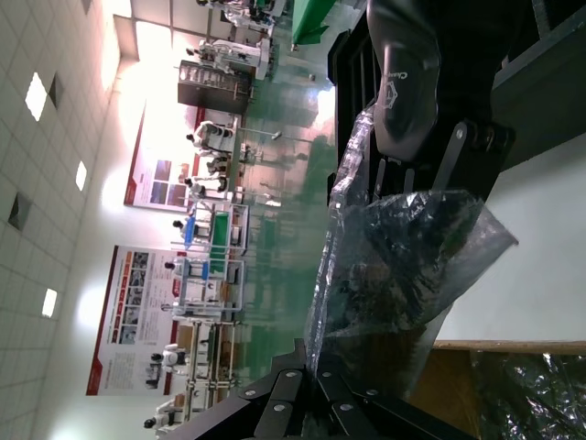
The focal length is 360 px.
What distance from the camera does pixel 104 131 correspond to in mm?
6838

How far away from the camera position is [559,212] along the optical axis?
0.39 meters

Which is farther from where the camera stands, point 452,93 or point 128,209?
point 128,209

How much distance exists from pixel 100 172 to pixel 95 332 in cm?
285.2

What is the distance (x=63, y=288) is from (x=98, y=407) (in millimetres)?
2058

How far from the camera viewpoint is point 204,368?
18.566 feet

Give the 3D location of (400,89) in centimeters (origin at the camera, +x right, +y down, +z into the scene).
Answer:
(5.6, -6.5, 18.2)

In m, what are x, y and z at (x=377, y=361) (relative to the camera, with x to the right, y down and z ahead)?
(0.039, 0.063, 0.159)

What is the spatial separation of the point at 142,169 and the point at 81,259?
76.57 inches

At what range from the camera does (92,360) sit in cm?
594.2

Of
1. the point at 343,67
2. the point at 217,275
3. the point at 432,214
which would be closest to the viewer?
the point at 432,214

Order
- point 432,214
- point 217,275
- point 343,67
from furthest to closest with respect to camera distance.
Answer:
1. point 217,275
2. point 343,67
3. point 432,214

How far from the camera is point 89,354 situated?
5.96 m

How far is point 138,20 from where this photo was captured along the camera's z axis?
6965 mm

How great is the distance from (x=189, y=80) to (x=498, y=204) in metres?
7.00

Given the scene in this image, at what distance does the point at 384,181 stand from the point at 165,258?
6636 mm

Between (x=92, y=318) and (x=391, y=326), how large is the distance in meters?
7.03

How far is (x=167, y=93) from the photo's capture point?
281.68 inches

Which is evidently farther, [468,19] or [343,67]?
[343,67]

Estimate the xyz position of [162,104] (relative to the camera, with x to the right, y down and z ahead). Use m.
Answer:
(-2.555, -2.260, 7.141)

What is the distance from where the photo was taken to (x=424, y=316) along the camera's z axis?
0.525ft

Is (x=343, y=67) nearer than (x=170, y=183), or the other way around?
(x=343, y=67)

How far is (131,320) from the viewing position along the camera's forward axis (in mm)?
6099
